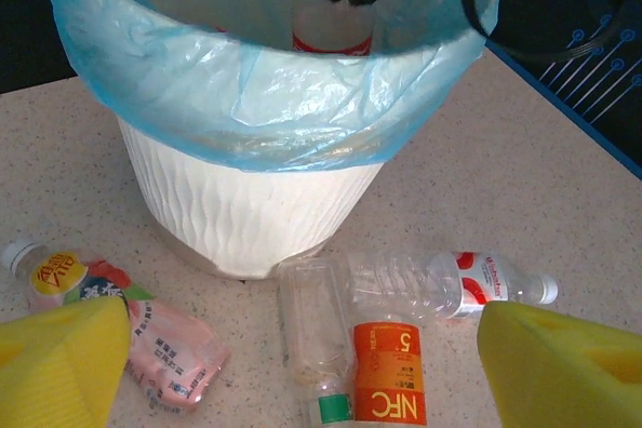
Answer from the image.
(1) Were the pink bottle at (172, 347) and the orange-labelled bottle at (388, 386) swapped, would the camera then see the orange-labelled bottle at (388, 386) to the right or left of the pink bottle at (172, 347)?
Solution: Left.
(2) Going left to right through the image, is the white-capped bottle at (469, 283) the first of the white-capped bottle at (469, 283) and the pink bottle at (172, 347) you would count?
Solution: No.
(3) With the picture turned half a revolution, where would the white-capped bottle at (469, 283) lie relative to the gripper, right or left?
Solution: Left.
